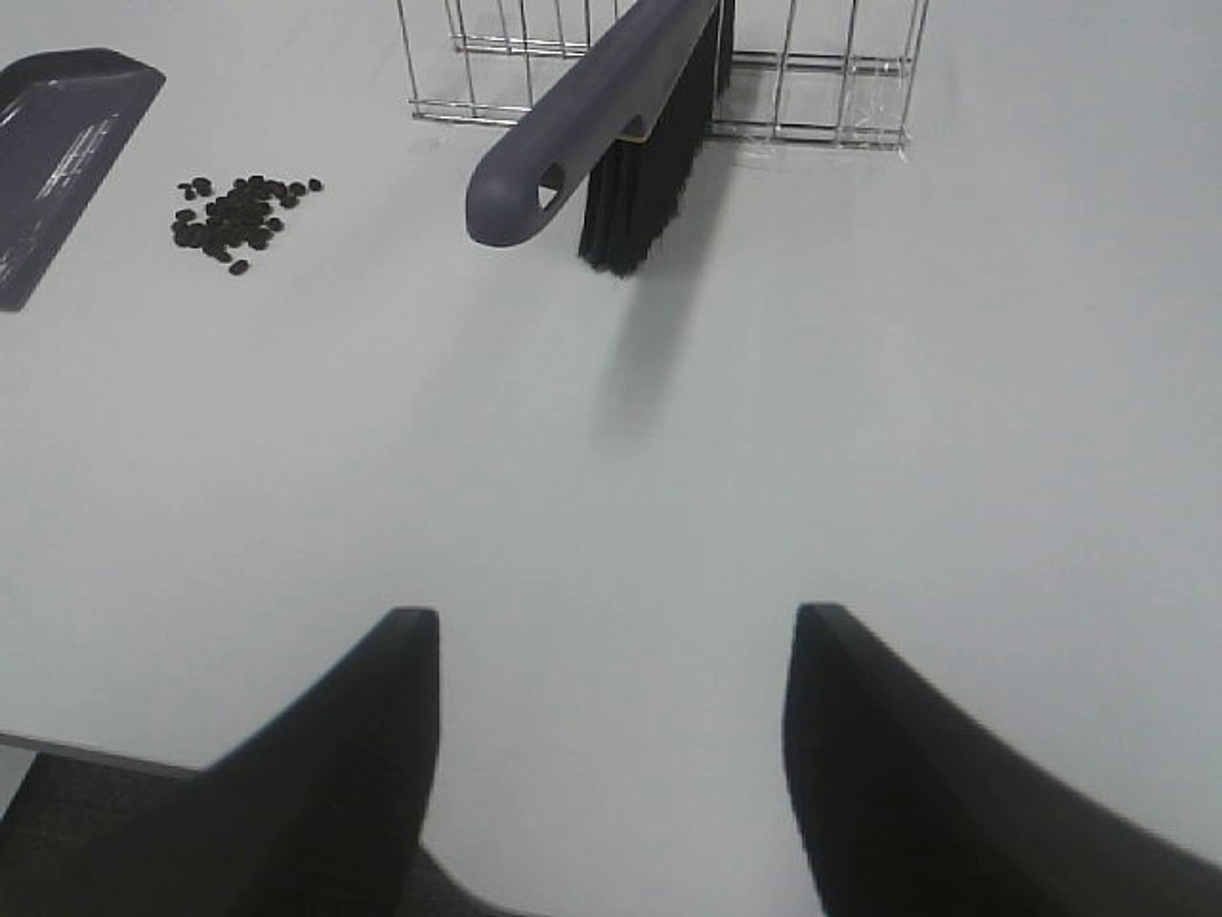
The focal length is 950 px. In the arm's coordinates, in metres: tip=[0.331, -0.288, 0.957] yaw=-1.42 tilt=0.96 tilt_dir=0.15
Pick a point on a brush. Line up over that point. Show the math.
Brush: at (590, 123)
Where the gripper would land: below the image
Gap right in the image ≈ -0.003 m
Gap up in the image ≈ 0.252 m
Image right, in the arm's axes = (cos(yaw), sin(yaw)) = (cos(-1.42), sin(-1.42)) = (0.150, -0.989)
Image up, in the arm's axes = (-sin(yaw), cos(yaw)) = (0.989, 0.150)
Move = gap right × image right + gap up × image up = -0.003 × (0.150, -0.989) + 0.252 × (0.989, 0.150) = (0.249, 0.041) m
Target = tip + move = (0.331, -0.288) + (0.249, 0.041) = (0.580, -0.247) m
Distance to move = √(0.249² + 0.041²) = 0.252 m
Already lined up (within 0.02 m)? 0.252 ≥ 0.02, so no
